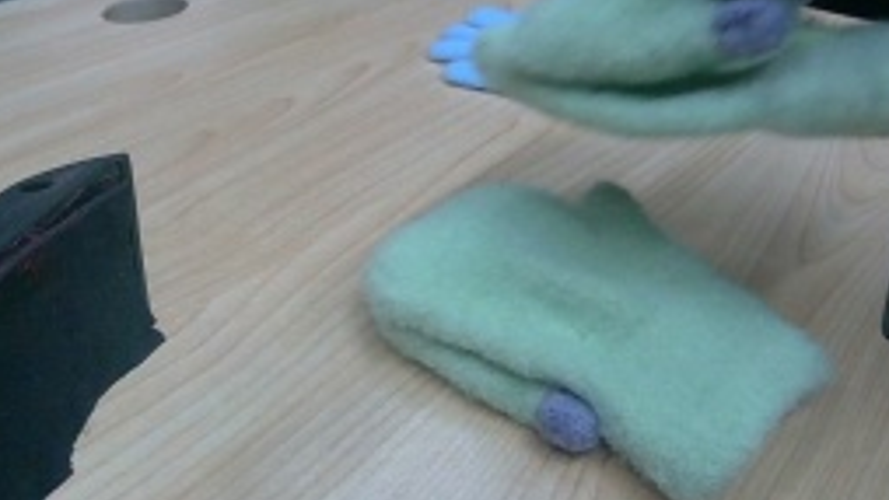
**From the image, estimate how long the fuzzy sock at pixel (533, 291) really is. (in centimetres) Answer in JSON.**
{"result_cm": 10.7}

